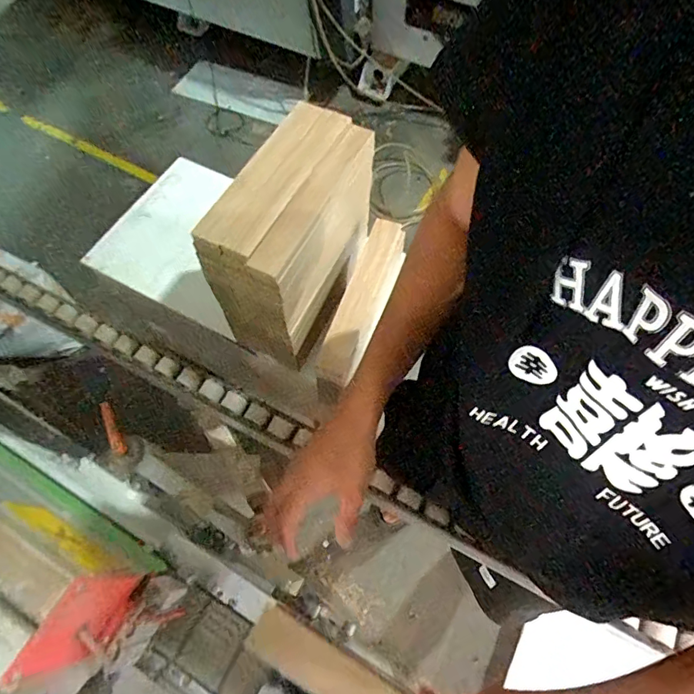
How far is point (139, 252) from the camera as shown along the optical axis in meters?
1.15

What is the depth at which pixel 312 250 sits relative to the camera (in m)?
0.66

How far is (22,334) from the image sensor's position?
1638mm

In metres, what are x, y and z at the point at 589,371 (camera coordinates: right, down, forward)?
(0.159, 0.016, 0.300)

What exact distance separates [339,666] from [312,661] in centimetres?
3.2

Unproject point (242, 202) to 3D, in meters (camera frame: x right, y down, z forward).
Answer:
(-0.143, -0.198, 0.626)

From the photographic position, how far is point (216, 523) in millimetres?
819

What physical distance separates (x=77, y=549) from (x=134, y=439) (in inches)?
16.48

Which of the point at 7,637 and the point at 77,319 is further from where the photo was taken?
the point at 77,319

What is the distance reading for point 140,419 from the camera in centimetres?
84.0

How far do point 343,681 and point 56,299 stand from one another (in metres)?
0.75

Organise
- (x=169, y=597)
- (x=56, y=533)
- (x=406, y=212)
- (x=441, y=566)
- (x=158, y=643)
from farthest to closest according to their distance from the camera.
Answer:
1. (x=406, y=212)
2. (x=441, y=566)
3. (x=158, y=643)
4. (x=169, y=597)
5. (x=56, y=533)

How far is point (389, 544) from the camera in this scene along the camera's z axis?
1410 mm

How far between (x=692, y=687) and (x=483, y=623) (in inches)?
41.96

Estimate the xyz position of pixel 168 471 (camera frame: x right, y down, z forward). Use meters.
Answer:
(-0.330, 0.231, 0.845)

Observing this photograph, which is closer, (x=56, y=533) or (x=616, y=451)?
(x=616, y=451)

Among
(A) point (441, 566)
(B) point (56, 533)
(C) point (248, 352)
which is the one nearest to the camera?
(B) point (56, 533)

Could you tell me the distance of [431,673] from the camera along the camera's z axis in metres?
1.27

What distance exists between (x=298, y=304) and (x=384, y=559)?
3.329 ft

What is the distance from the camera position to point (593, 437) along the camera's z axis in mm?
325

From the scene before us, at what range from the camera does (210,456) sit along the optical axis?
867 millimetres

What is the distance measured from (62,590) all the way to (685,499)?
1.500 feet
